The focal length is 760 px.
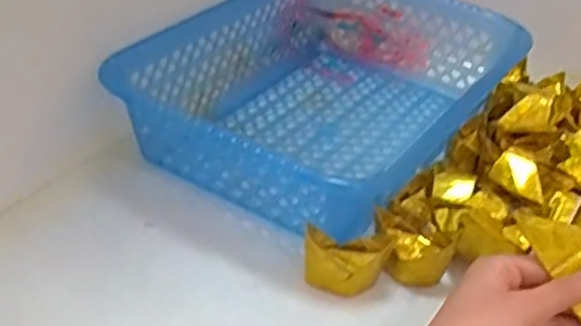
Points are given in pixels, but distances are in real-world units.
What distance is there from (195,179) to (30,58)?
0.484 ft

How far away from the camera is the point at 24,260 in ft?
1.637

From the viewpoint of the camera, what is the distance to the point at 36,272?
1.614 ft

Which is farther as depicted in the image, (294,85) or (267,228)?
(294,85)

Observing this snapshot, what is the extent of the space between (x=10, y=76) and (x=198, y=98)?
0.209 m

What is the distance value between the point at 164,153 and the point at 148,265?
0.116 m

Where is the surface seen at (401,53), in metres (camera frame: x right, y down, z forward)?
(0.111, -0.110, 0.760)

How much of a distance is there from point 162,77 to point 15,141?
0.148 metres

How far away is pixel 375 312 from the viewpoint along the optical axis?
1.627ft

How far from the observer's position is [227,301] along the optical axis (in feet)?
1.609

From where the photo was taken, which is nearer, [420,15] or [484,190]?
[484,190]

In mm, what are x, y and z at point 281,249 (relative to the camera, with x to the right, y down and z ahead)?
(-6, 61, 535)

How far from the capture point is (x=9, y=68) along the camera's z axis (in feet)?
1.494

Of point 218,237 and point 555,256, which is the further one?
point 218,237

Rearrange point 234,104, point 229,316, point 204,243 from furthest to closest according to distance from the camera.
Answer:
point 234,104 → point 204,243 → point 229,316

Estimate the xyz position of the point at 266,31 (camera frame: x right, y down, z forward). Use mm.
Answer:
(-22, -124, 719)

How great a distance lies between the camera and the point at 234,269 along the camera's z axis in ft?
1.690

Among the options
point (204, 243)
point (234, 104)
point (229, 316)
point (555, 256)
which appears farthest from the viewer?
point (234, 104)

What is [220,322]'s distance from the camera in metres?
0.475

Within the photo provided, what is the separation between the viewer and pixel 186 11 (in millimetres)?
618

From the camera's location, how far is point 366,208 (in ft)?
1.684

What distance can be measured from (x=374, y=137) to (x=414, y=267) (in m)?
0.169

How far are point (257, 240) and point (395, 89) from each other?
259 millimetres
